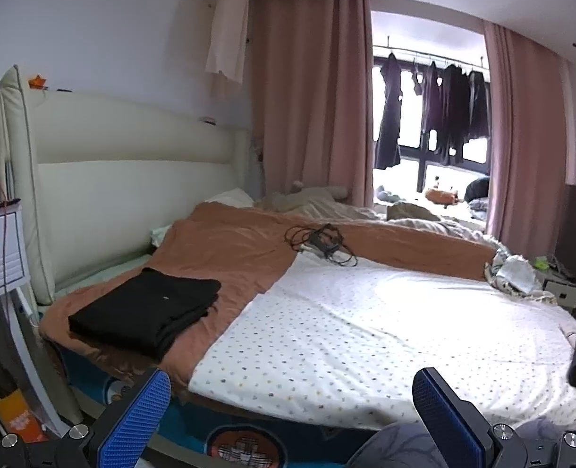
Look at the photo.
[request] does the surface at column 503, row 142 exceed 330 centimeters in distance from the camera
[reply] nope
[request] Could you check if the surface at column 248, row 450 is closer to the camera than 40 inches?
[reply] yep
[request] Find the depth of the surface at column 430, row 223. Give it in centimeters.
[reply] Estimated at 133.9 centimeters.
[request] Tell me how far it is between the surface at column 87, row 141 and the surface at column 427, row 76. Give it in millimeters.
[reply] Approximately 2550 millimeters.
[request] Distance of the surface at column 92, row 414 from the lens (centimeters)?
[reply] Its depth is about 58.9 centimeters.
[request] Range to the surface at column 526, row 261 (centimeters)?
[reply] I'd estimate 112.9 centimeters.
